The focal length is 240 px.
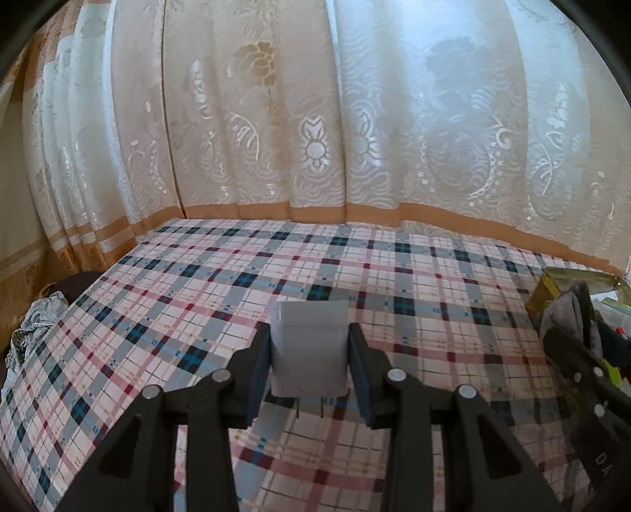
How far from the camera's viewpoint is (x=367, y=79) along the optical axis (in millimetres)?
213

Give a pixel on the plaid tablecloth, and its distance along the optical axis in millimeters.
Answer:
[196,275], 273 millimeters

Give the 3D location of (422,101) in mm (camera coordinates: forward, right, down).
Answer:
(244, 155, -230)

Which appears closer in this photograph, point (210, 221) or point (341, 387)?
point (341, 387)

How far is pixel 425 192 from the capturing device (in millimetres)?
315

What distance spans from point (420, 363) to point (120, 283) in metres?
0.375

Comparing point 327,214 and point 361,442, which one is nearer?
point 361,442

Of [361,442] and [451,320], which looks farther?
[451,320]

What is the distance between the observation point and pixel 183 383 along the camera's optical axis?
6.16 inches

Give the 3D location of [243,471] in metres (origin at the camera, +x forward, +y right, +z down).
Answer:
(0.105, -0.040, 0.123)

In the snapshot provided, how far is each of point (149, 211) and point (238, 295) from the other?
35.3cm

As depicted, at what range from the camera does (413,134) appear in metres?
0.273

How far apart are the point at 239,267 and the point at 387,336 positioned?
0.186 meters

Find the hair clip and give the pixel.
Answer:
(567, 315)

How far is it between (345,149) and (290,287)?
0.645 ft

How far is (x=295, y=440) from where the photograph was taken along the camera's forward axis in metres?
0.124

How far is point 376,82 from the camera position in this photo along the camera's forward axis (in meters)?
0.215

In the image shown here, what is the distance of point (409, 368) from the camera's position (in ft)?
0.526

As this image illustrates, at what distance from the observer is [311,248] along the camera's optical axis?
311mm

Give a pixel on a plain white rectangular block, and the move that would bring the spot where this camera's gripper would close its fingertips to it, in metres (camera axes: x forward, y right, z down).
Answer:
[309,366], offset (-0.027, 0.001, 0.009)
